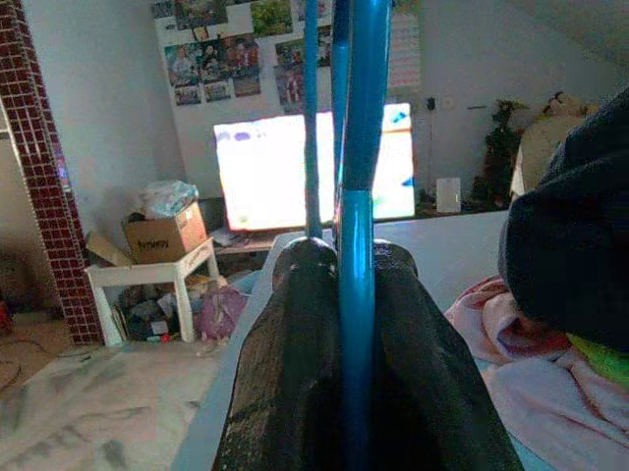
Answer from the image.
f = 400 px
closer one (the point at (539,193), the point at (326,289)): the point at (326,289)
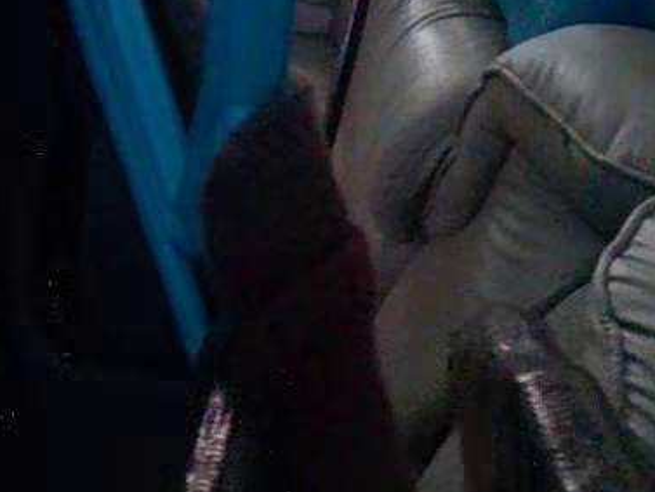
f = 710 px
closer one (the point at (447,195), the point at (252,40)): the point at (252,40)
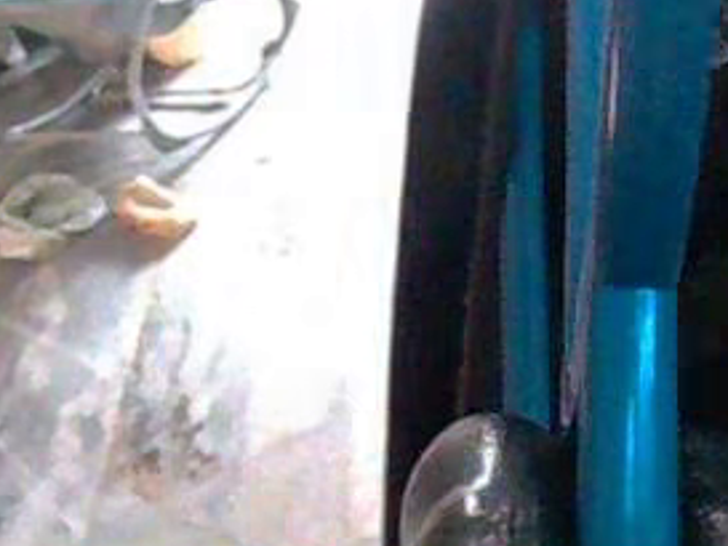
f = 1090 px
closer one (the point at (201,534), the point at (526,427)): the point at (526,427)
